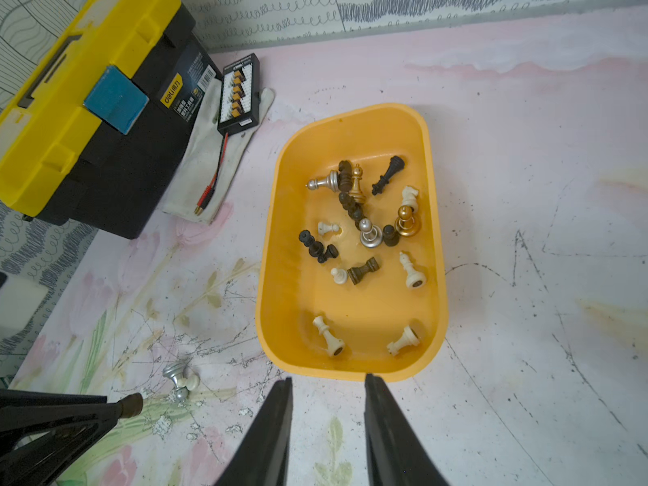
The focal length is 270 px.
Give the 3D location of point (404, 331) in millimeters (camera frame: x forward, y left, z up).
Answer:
(246, -72, -74)

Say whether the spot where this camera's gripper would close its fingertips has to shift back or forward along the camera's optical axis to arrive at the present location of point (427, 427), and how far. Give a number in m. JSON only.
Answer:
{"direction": "forward", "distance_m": 0.135}

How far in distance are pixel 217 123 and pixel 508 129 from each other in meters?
0.44

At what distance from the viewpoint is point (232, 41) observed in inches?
23.18

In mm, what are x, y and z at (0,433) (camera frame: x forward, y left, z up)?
(152, 179, -98)

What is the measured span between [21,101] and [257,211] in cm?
36.1

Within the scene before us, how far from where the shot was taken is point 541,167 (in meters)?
0.27

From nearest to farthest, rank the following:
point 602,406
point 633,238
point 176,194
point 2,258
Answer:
point 602,406 < point 633,238 < point 176,194 < point 2,258

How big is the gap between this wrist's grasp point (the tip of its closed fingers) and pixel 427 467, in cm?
4.3

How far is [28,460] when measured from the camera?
0.18 m

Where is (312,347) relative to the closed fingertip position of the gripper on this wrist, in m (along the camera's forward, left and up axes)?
(0.188, 0.013, -0.052)

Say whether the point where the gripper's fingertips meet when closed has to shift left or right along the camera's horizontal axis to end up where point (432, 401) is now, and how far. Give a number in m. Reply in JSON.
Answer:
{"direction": "right", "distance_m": 0.092}

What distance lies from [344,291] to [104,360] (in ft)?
1.23

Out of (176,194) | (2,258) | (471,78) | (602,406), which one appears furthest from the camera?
(2,258)

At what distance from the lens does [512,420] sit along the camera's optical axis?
0.698ft

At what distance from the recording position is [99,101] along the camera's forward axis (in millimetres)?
356

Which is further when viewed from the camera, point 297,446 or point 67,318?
point 67,318

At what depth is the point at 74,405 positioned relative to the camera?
191 mm

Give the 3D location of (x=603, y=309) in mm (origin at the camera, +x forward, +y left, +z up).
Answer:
(214, -218, -48)

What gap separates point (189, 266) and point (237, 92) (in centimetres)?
27.6

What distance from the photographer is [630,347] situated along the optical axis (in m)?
0.20

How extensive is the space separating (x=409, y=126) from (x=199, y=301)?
0.33 m

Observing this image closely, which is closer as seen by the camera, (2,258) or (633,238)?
(633,238)

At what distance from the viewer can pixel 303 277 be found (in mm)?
316

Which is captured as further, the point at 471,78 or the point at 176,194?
the point at 176,194

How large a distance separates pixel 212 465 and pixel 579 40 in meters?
0.58

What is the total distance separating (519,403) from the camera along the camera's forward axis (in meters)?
0.21
